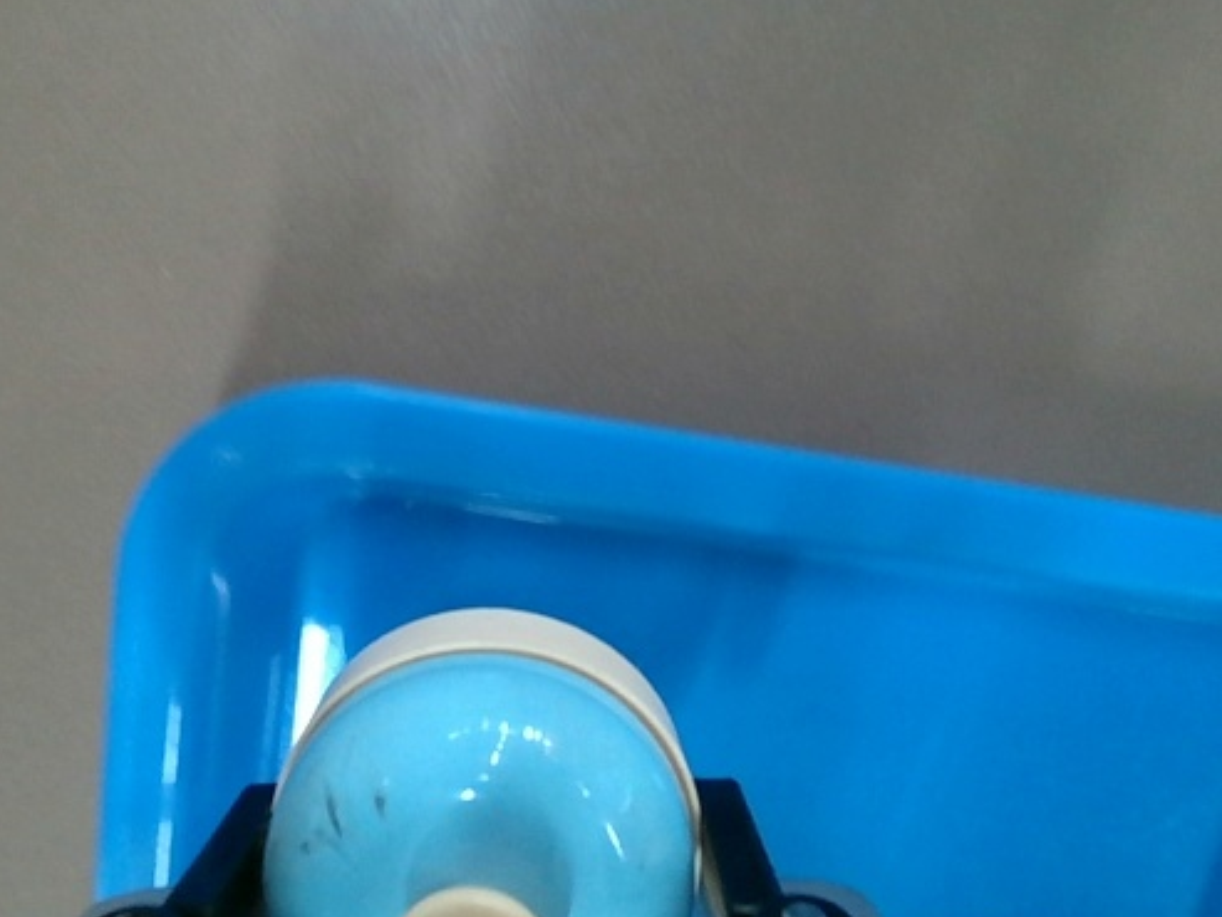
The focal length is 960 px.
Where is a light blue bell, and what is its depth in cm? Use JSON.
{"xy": [474, 826], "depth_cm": 11.4}
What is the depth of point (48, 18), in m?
0.162
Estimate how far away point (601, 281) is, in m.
0.174
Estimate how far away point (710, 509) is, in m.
0.149
